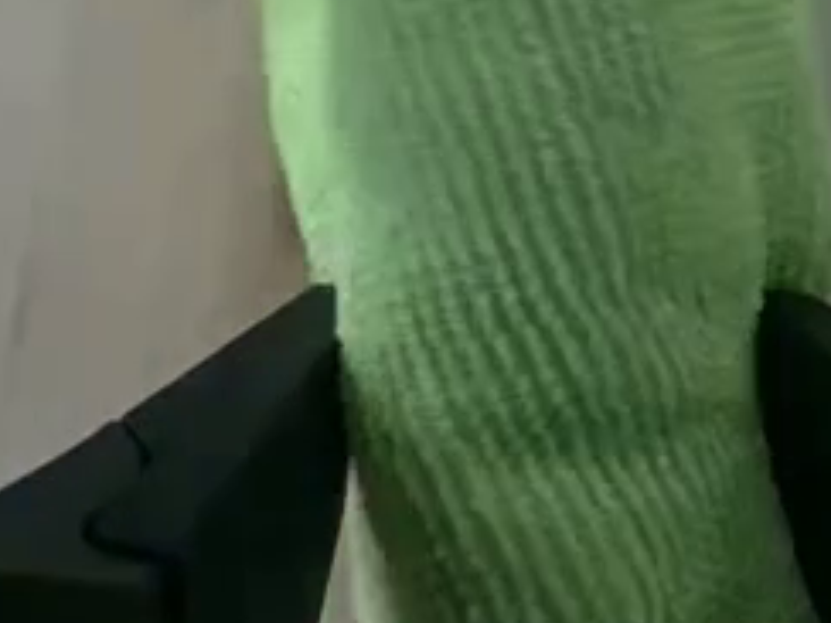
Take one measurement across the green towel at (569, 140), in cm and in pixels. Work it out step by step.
Actual size ≈ 5.0 cm
Edges: (291, 187), (821, 99)
Size in the image = √((821 - 291)² + (187 - 99)²) = 537 px
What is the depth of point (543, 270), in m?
0.089
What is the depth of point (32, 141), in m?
0.117
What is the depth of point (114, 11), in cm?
11.6
